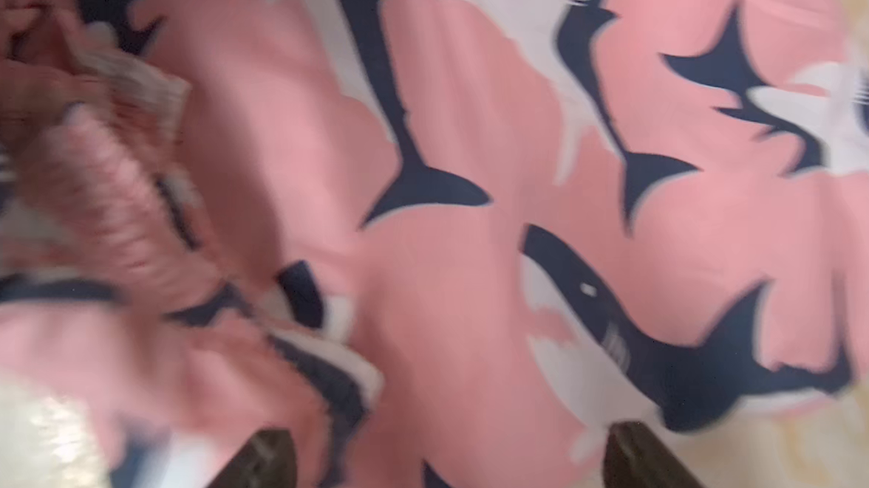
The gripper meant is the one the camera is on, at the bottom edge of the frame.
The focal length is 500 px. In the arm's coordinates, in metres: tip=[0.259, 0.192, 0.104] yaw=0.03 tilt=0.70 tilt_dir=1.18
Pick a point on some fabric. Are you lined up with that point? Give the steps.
Fabric: pixel (433, 158)
Where the gripper would land if it went straight down: (375, 391)
Gap right in the picture ≈ 0.025 m
Gap up in the picture ≈ 0.077 m
Picture right, in the arm's axes = (cos(yaw), sin(yaw)) = (cos(0.03), sin(0.03)) = (1.000, 0.030)
Picture up, in the arm's axes = (-sin(yaw), cos(yaw)) = (-0.030, 1.000)
Move = gap right * picture right + gap up * picture up = 0.025 * (1.000, 0.030) + 0.077 * (-0.030, 1.000) = (0.023, 0.078) m
Target = tip + move = (0.259, 0.192) + (0.023, 0.078) = (0.282, 0.270) m
Length of the move = sqrt(0.023^2 + 0.078^2) = 0.081 m
Lined up (within 0.02 m)? 0.081 >= 0.02, so no
